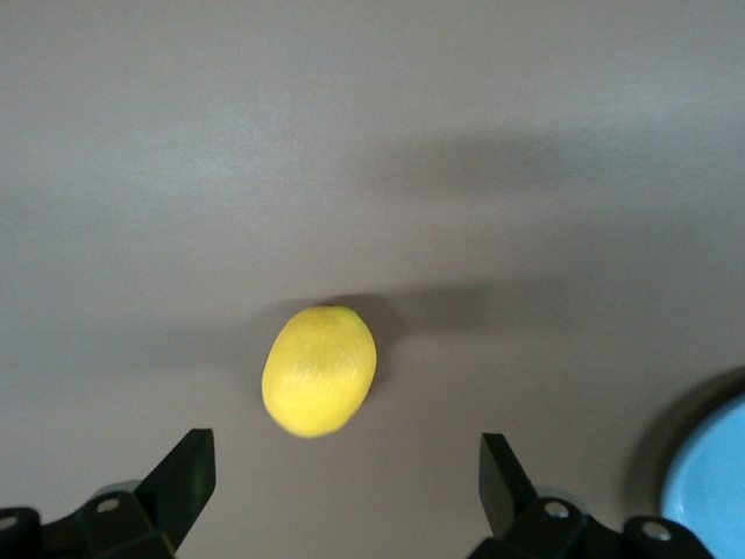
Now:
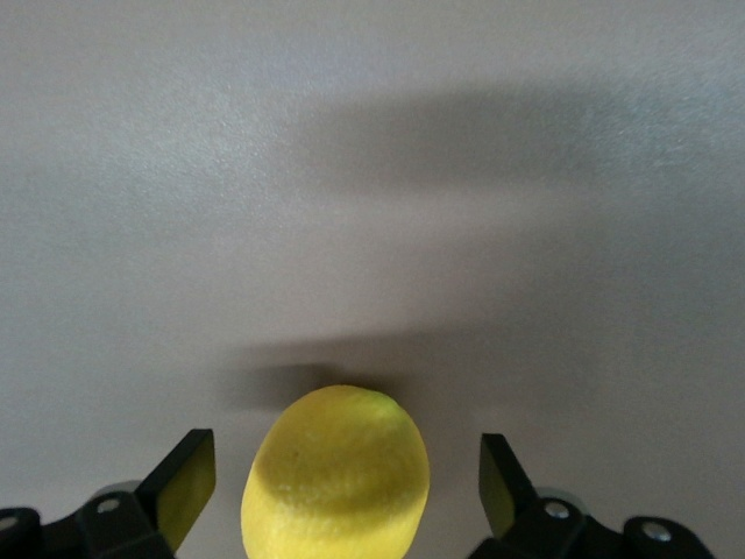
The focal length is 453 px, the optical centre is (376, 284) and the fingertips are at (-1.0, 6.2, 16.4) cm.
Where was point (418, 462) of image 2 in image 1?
[367, 344]
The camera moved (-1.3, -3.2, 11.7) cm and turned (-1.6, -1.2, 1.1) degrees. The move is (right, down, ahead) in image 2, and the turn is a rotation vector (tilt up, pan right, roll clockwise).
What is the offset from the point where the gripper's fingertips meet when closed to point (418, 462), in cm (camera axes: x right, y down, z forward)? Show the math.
Match in image 1: (367, 344)
Lens distortion: small
Without the rotation = (367, 344) rotated by (1.6, 1.2, -1.1) degrees = (378, 331)
Disparity in y = 331 - 462 = -131 px
Pixels from centre = 331 - 284 = 47 px
Depth = (focal length * move down - pixels from centre * move ahead) / disparity = (453 * (-3.2) - 47 * 11.7) / (-131) = (-1449.6 - 549.9) / (-131) = -1999.5 / (-131) = 15.3 cm
Right of the camera = (x - centre x) * depth / focal length = (418 - 376) * 15.3 / 453 = 1.4 cm
Down from the camera = (y - centre y) * depth / focal length = (462 - 284) * 15.3 / 453 = 6.0 cm
From the fingertips = (right, down, depth) - fingertips = (1.4, 6.0, 15.3) - (-1.0, 6.2, 16.4) = (2.4, -0.2, -1.1) cm
If I closed now, would that point be between the fingertips? maybe
